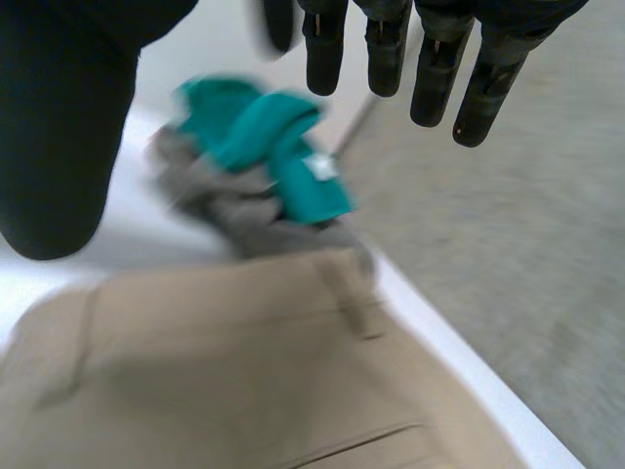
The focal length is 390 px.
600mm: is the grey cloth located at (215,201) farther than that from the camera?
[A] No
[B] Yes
[A]
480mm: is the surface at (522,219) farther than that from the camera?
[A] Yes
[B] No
[A]
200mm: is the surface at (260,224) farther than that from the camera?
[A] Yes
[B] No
[A]
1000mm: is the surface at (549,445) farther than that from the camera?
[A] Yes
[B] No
[B]
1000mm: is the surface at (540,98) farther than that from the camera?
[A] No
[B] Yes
[A]
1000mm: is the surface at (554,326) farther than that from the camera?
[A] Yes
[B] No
[B]
